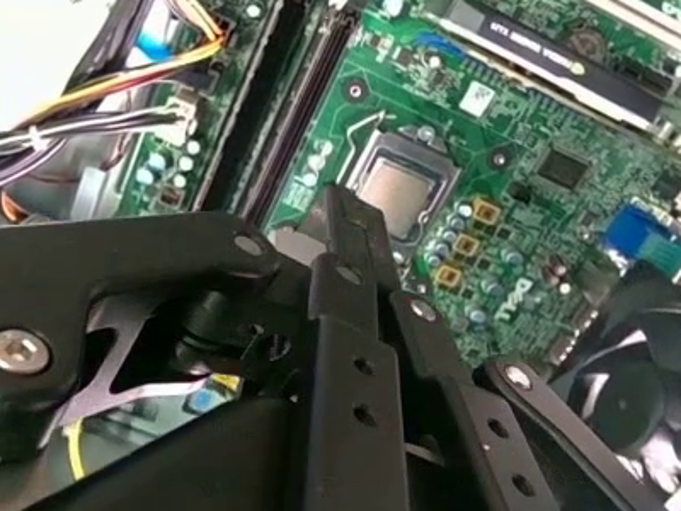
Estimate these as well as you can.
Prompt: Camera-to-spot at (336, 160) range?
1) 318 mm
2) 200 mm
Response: 1

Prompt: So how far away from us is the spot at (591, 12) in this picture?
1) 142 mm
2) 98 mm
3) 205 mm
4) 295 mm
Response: 4

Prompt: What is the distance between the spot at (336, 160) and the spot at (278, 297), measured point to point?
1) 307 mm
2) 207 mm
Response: 2

